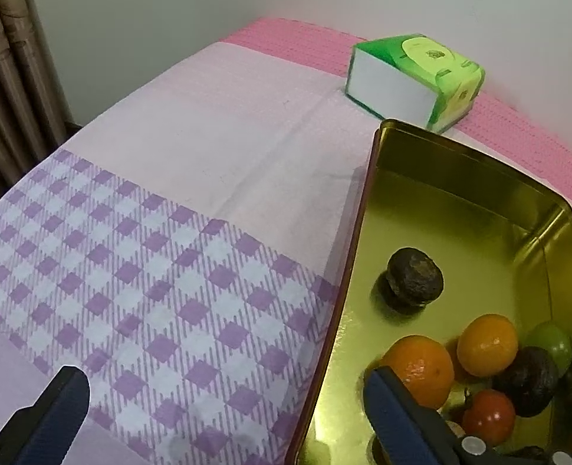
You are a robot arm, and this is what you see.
Input: Need depth of the green tissue box at pixel (411,84) from the camera.
Output: 29 centimetres
Input: Tell me: point (108,196) or point (179,373), which is nearer the camera?
Output: point (179,373)
Input: Of point (467,107) and point (36,95), is the latter farther from the camera?
Output: yes
Input: Please report the distance between the lens and point (16,433).
Output: 6 centimetres
Input: depth from camera for point (139,213)
Output: 23 centimetres
